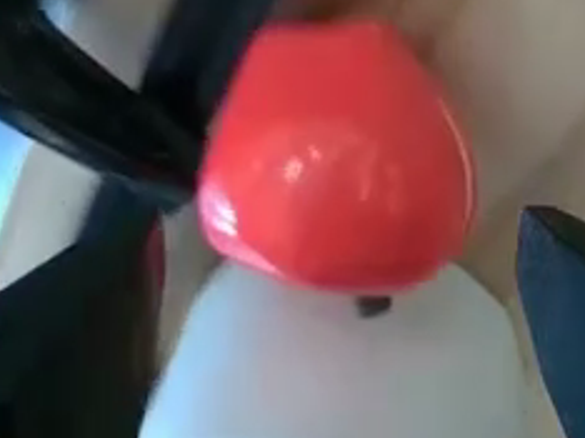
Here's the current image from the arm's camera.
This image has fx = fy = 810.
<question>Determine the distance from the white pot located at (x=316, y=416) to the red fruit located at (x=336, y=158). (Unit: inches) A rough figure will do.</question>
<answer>2</answer>
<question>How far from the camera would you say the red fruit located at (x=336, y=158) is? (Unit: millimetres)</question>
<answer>155</answer>
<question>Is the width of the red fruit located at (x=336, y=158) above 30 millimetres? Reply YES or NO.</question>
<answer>YES</answer>
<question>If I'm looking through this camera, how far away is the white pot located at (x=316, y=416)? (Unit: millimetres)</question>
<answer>171</answer>
